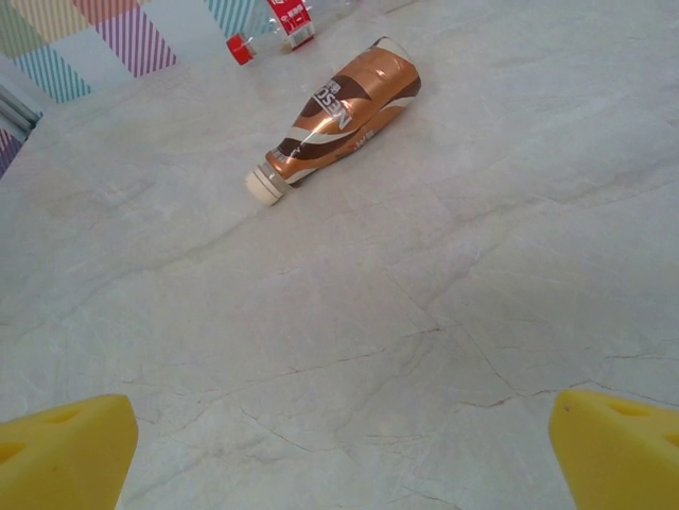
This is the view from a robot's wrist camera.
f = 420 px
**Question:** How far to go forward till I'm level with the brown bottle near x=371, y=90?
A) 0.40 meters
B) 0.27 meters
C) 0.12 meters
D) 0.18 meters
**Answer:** B

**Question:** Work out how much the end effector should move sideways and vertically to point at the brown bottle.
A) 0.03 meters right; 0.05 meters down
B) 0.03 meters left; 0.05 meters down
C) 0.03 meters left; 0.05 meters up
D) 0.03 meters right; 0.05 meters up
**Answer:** D

